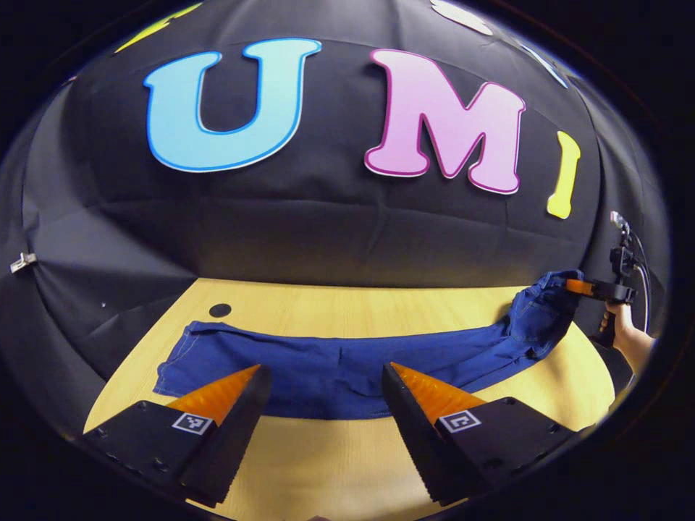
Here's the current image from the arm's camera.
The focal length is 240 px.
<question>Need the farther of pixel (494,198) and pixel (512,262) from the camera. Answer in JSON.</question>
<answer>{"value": "pixel (512,262)"}</answer>
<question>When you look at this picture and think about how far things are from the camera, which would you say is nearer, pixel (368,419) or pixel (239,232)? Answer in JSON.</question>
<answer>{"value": "pixel (368,419)"}</answer>
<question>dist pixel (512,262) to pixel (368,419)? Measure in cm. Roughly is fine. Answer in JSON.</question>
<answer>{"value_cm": 60}</answer>
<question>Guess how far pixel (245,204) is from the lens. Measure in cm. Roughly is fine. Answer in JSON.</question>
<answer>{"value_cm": 40}</answer>
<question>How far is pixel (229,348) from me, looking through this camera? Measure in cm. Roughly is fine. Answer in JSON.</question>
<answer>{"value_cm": 34}</answer>
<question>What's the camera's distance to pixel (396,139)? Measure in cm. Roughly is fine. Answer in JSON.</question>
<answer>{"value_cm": 34}</answer>
